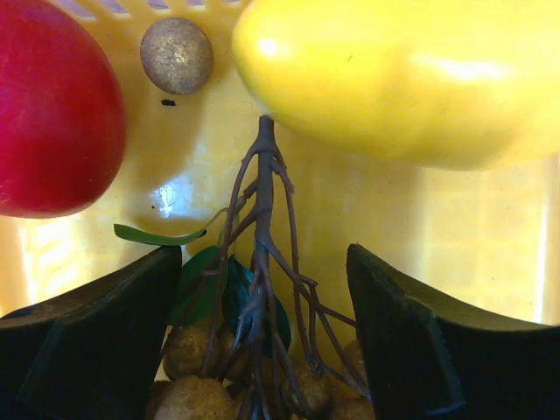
How far must the end effector move forward until its tips are level with the small tan fruit at 176,48? Answer in a sentence.
The fingertips would draw level with the small tan fruit at 176,48 after a forward move of 3.8 centimetres.

Find the left/right offset of the small tan fruit at 176,48 relative to the tips of the gripper. Answer in a sentence.
The off-center distance of the small tan fruit at 176,48 from the gripper centerline is 2.9 centimetres to the left.

Estimate the left/right move needed to align the gripper with the red fruit at 63,130. Answer in a sentence.
Seen from the wrist camera, the red fruit at 63,130 is offset from the fingertips by 5.6 centimetres to the left.

